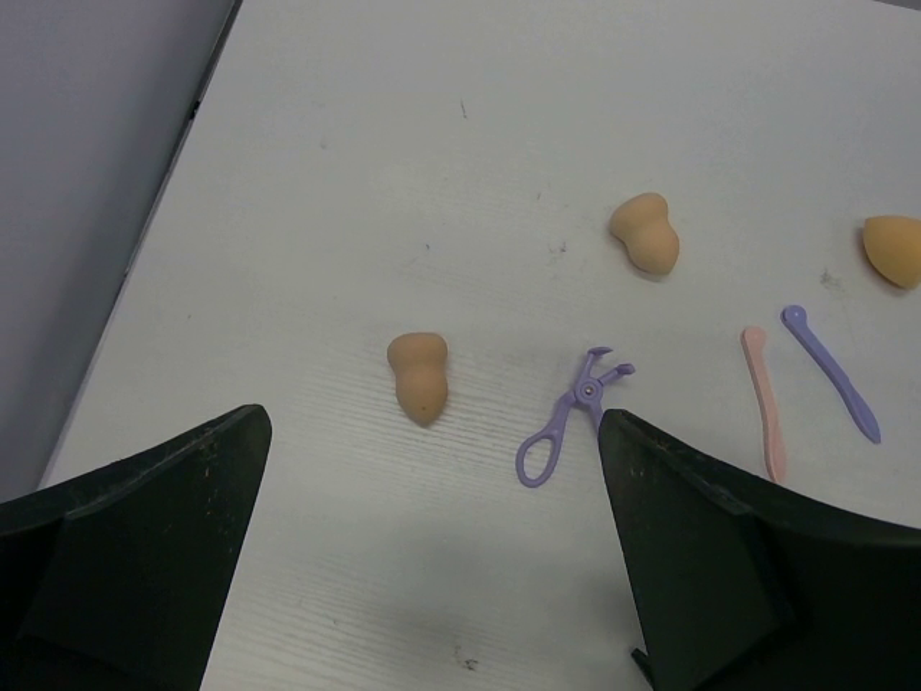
Operator: In a pixel editor, which arrow, right or left, would you hold to drag a marker placed on the tan sponge over to the pink stick at 763,403?
Robot: Right.
Operator: A vertical line sweeps across the photo from right to left. Which does it reach last, the tan sponge or the lilac stick at 831,372?
Robot: The tan sponge.
